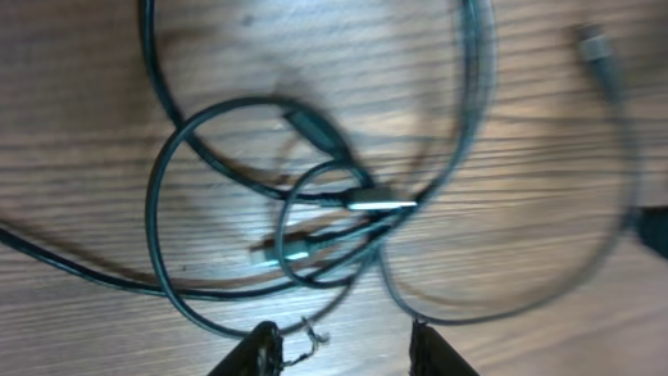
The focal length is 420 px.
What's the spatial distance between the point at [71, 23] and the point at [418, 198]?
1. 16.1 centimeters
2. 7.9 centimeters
1
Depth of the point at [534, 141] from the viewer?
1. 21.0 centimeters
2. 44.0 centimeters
1
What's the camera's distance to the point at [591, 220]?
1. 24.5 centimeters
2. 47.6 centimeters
1
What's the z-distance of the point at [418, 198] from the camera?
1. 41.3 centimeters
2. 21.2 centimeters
2
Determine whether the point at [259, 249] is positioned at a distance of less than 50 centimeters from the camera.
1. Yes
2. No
1
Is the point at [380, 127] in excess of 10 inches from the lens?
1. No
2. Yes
1
